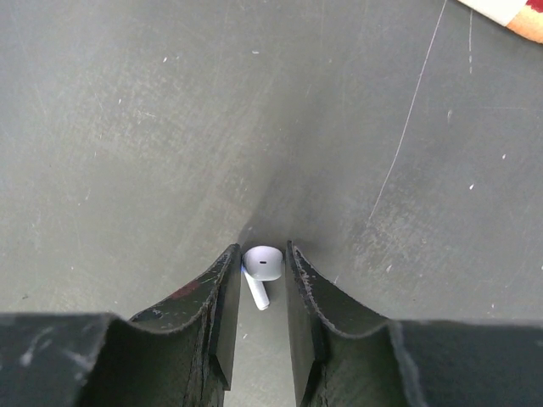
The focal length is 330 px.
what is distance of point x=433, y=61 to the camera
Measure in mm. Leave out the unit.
128
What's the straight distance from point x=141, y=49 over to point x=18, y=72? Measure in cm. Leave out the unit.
6.0
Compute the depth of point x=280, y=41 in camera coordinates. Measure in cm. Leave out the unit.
13.3
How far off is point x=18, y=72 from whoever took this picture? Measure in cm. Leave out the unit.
14.9
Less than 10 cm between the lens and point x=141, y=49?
nope
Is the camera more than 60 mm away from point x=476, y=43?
yep
